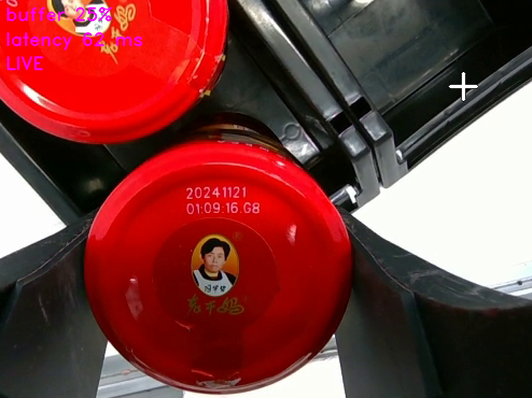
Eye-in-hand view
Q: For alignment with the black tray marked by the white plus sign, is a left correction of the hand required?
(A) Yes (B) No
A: B
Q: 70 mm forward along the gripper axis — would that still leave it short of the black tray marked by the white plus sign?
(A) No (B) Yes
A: B
